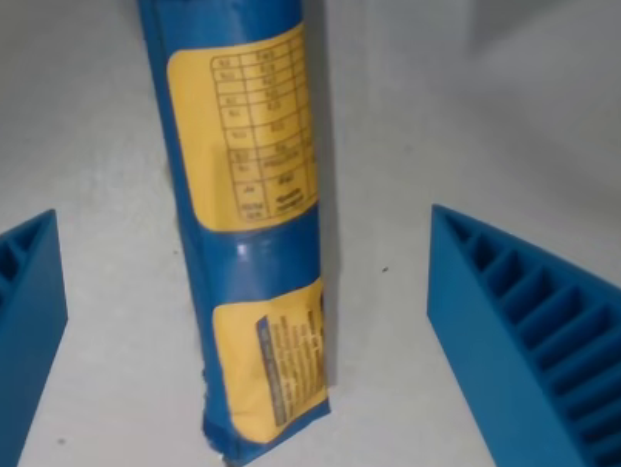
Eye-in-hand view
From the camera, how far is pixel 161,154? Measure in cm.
25.9 centimeters
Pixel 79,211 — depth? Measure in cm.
26.5 centimeters
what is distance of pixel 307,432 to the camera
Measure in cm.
30.7 centimeters
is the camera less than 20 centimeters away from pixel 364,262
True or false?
false
